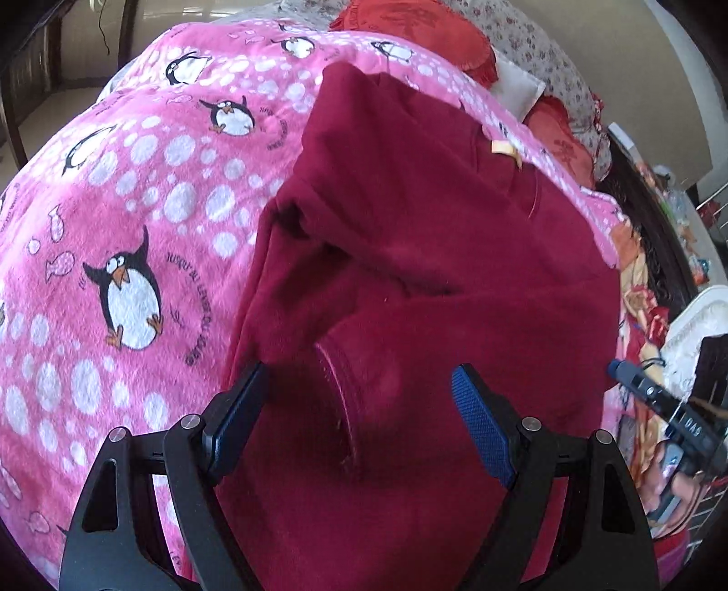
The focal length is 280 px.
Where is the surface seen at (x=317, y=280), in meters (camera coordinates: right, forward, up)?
(-0.021, 0.140, 0.009)

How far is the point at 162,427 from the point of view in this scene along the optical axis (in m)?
0.09

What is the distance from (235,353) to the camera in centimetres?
11.4

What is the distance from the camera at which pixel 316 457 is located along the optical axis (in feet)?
0.38

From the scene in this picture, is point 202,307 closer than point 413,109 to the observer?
Yes

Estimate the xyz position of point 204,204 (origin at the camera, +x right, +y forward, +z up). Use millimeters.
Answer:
(-86, 131, 51)

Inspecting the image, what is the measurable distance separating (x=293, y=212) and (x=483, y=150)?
0.21 m

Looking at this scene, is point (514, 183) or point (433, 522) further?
point (514, 183)

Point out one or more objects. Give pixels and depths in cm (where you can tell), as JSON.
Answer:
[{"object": "tan label", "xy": [500, 148], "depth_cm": 23.2}, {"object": "flowered cover", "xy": [641, 309]}, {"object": "pink penguin blanket", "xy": [136, 205], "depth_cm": 10.8}, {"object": "dark red fleece garment", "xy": [432, 255], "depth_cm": 17.4}]

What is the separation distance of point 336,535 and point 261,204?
0.18 meters

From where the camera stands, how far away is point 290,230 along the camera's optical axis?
5.30 inches

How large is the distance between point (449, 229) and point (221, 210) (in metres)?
0.15

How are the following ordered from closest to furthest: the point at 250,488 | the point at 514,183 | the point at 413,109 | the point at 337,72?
the point at 250,488
the point at 337,72
the point at 413,109
the point at 514,183

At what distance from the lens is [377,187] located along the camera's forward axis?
0.571 ft

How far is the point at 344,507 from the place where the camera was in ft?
0.36

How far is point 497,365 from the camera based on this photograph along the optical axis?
0.16 m

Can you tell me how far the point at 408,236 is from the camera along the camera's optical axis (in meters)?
0.17

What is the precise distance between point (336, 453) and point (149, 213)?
155 millimetres
